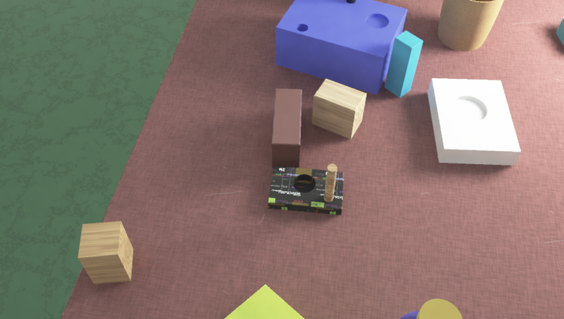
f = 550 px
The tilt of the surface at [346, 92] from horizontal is 0 deg.
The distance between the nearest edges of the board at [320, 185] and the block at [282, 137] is 0.2 inches.
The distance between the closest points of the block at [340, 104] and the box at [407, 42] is 2.7 inches.
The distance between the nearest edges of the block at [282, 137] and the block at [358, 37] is 3.0 inches.
